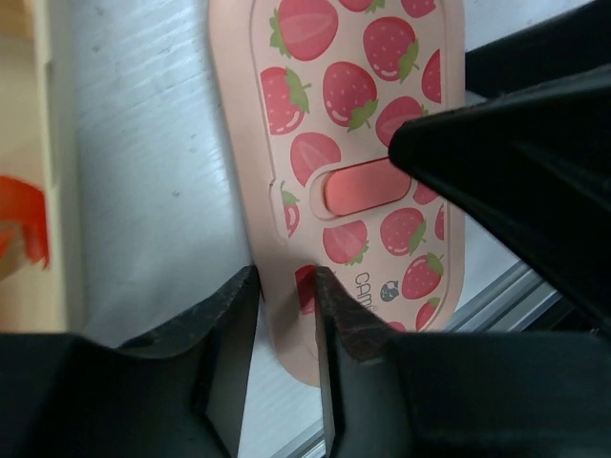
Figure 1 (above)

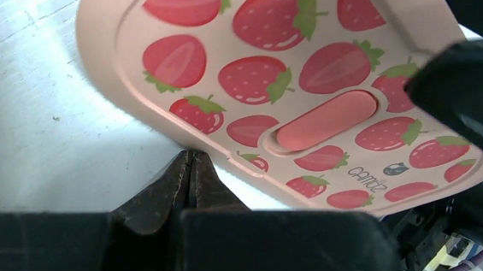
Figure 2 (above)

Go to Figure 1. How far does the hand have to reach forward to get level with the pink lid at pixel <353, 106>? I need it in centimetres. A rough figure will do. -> Estimated 4 centimeters.
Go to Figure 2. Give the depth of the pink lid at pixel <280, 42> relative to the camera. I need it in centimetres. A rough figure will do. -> It's about 10 centimeters away.
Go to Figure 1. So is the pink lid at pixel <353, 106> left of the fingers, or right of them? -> Right, as far as I can tell.
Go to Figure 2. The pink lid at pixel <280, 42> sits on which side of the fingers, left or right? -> Pretty sure it's right.
